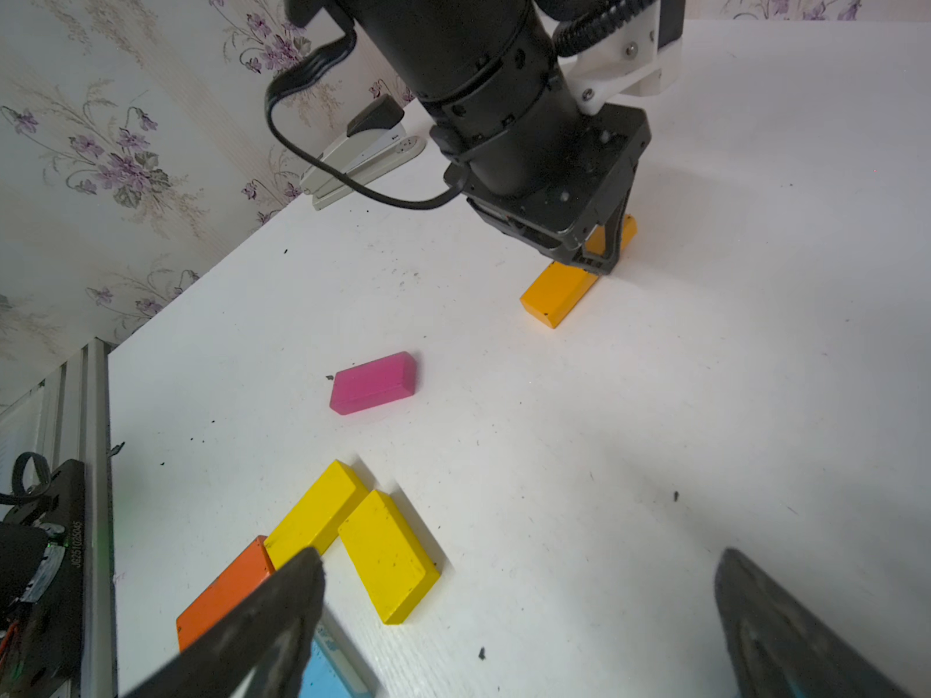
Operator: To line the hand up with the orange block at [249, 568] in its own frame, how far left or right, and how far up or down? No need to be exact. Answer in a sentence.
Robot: Aligning the claw with the orange block at [249, 568] in the gripper's frame takes 16 cm left and 13 cm down.
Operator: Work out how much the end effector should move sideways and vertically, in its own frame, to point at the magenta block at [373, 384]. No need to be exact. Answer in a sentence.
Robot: The gripper should go 10 cm left and 6 cm down.
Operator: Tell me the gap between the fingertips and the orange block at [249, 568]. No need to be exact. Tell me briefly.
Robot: Close to 22 cm.
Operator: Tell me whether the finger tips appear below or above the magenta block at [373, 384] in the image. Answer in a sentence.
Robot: The finger tips appear below the magenta block at [373, 384] in the image.
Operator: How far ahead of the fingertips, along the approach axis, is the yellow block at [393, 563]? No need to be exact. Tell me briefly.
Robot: Looks like 7 cm.
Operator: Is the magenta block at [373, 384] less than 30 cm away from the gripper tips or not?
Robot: yes
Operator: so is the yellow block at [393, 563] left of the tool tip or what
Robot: yes
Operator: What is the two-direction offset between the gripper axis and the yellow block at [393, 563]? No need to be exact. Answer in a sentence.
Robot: To center the yellow block at [393, 563] on the tool axis, the gripper moves 6 cm left and 10 cm down.
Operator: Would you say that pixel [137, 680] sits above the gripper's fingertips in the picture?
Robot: No.
